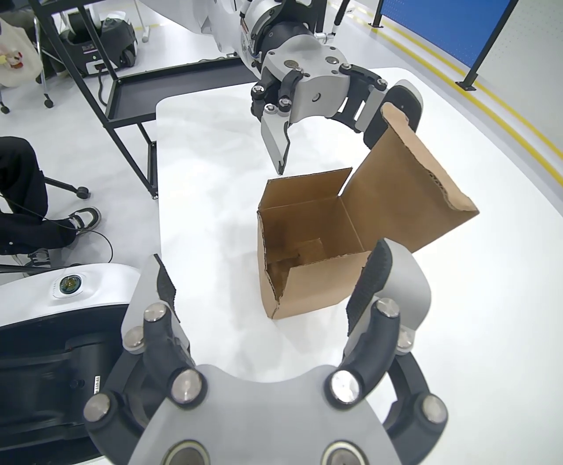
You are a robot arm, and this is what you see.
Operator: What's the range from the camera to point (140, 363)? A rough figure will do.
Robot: 8 cm
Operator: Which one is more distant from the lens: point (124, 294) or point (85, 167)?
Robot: point (85, 167)
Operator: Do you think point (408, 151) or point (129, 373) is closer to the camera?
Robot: point (129, 373)
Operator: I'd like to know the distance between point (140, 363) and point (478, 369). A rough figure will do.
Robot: 30 cm
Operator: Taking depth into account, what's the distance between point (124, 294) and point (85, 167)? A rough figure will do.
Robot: 104 cm
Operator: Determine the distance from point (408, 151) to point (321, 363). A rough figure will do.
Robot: 20 cm
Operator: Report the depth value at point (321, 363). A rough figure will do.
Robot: 21 cm
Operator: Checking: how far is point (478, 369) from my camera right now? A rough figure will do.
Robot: 20 cm
